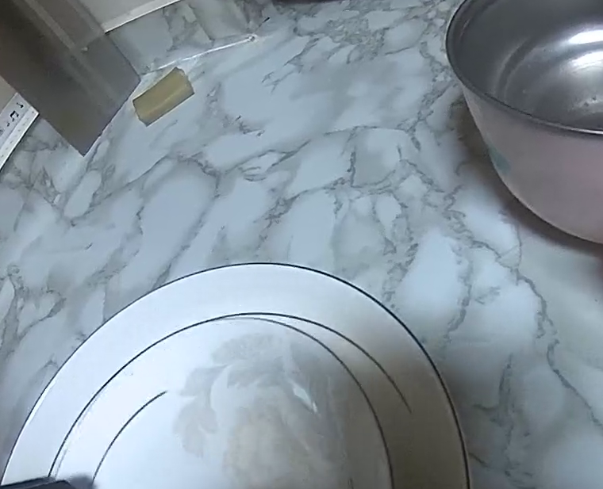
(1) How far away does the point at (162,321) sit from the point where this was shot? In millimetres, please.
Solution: around 218 mm
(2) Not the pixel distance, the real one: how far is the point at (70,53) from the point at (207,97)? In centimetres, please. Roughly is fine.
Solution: around 14 cm
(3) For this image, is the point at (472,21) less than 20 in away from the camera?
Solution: yes
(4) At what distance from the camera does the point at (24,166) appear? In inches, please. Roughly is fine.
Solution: around 17 in
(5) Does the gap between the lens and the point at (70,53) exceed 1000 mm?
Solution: no
